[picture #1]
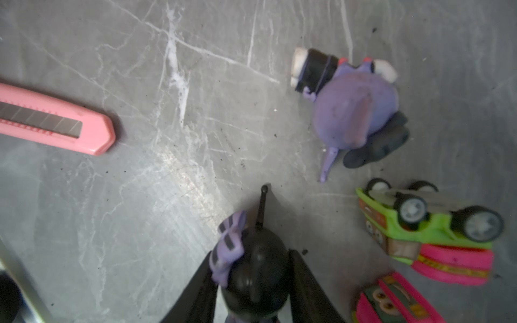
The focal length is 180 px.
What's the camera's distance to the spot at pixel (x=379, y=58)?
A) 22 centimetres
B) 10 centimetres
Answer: B)
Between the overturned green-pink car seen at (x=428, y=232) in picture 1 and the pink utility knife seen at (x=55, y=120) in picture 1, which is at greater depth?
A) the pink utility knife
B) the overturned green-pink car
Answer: A)
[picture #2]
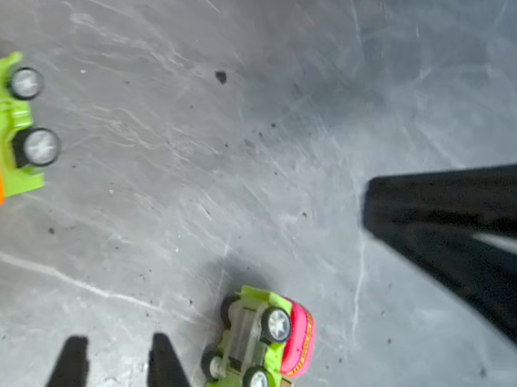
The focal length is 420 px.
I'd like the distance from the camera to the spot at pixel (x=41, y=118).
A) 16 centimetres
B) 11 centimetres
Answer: A)
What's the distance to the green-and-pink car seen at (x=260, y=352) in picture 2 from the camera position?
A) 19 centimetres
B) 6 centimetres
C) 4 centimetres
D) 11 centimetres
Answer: A)
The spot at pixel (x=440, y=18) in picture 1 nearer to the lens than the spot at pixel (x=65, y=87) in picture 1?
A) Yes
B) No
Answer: A)
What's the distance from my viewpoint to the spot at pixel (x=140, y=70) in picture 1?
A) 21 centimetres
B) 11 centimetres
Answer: B)
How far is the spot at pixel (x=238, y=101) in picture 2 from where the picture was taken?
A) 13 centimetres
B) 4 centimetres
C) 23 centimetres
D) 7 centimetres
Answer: C)
